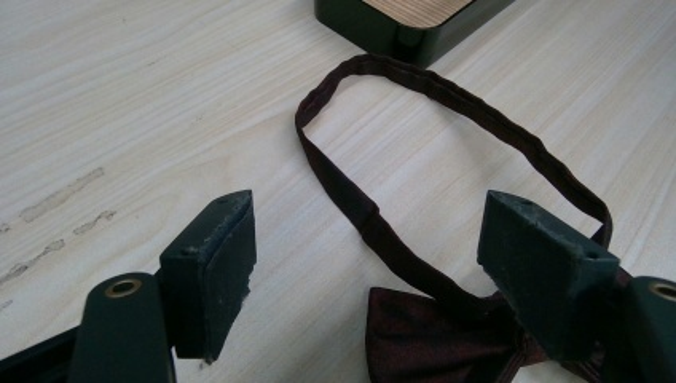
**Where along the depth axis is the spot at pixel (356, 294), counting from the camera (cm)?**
14.4 centimeters

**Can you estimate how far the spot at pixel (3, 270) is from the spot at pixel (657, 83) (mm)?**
365 millimeters

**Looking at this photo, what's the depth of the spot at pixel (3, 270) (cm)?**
14.3 centimeters

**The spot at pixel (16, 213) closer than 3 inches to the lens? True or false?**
false

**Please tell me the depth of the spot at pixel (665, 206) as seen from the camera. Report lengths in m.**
0.173 meters

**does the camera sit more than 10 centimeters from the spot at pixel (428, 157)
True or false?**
true

